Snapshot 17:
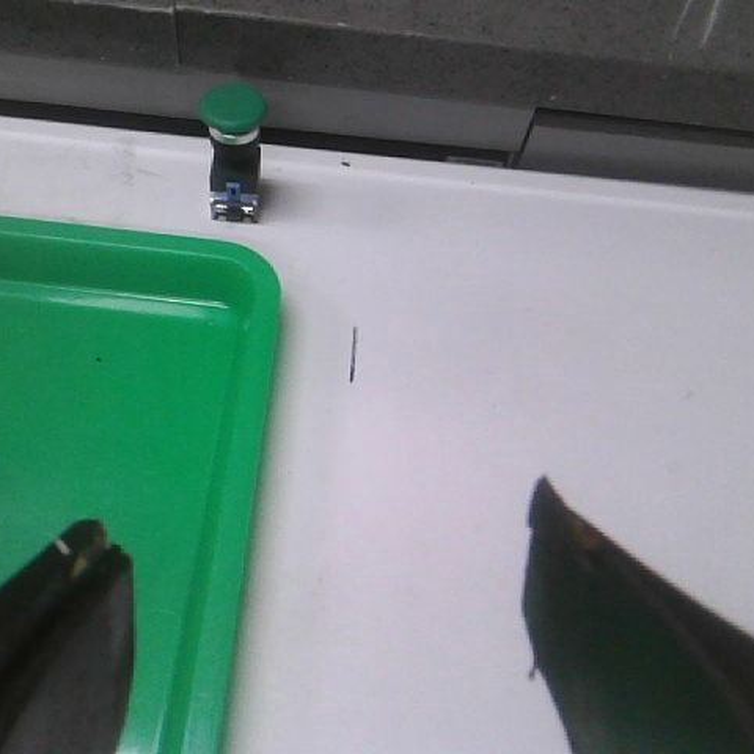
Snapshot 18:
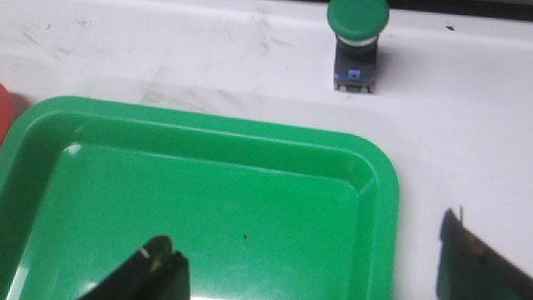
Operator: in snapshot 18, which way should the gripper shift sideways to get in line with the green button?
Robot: Right.
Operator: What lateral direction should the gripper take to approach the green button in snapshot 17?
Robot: Left.
